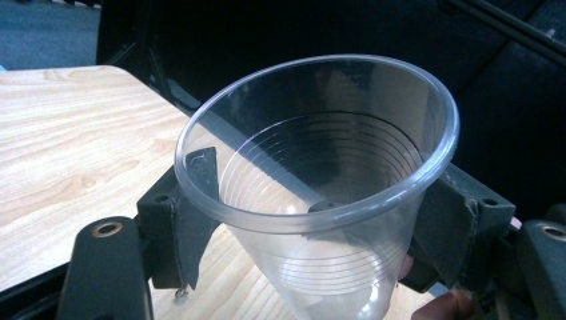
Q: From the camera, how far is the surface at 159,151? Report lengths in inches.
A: about 13.7 inches
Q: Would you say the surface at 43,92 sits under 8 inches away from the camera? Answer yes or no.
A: no
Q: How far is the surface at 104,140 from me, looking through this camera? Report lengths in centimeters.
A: about 32.0 centimeters
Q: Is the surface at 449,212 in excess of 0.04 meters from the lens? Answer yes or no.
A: yes
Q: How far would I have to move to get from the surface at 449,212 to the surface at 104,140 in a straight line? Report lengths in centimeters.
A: about 34.7 centimeters
